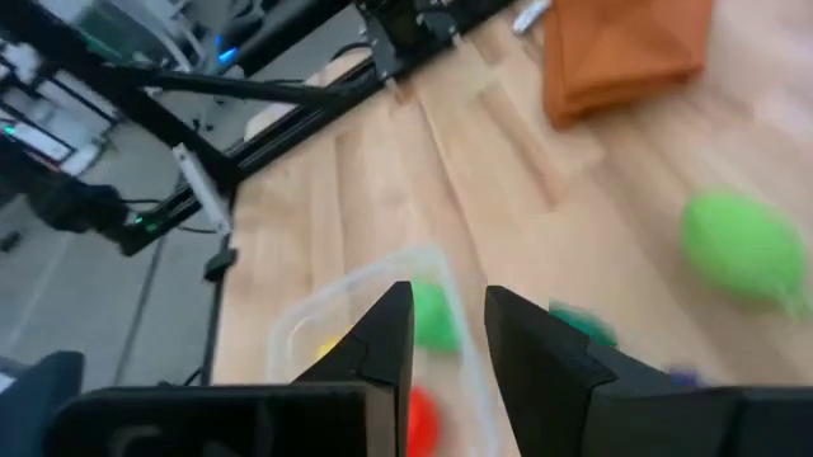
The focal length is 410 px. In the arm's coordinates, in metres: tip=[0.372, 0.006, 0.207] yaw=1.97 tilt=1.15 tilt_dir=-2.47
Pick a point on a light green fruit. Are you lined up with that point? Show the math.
Light green fruit: at (743, 249)
Going straight down, the gripper lands: below the picture
Gap right in the picture ~ 0.111 m
Gap up in the picture ~ 0.085 m
Picture right, in the arm's axes = (cos(yaw), sin(yaw)) = (cos(1.97), sin(1.97)) = (-0.389, 0.921)
Picture up, in the arm's axes = (-sin(yaw), cos(yaw)) = (-0.921, -0.389)
Move = gap right * picture right + gap up * picture up = 0.111 * (-0.389, 0.921) + 0.085 * (-0.921, -0.389) = (-0.121, 0.069) m
Goal = tip + move = (0.372, 0.006) + (-0.121, 0.069) = (0.251, 0.075) m
Distance to move = sqrt((-0.121)**2 + 0.069**2) = 0.139 m
Lined up (within 0.02 m)? 0.139 >= 0.02, so no
